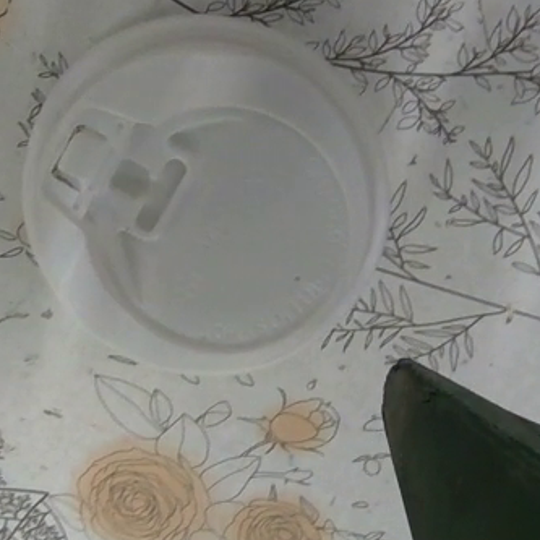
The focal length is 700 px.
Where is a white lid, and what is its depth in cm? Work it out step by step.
Position in the image: (210, 197)
Edges: (123, 33), (283, 354)
Size in pixels = √((283 - 123)² + (354 - 33)²) = 359 px
Real size ≈ 8.9 cm
Distance from the camera = focal length · real size / size in pixels = 700 · 8.9 / 359 = 17.4 cm
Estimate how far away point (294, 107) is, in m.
0.168
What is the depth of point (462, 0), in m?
0.156
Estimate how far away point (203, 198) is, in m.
0.174
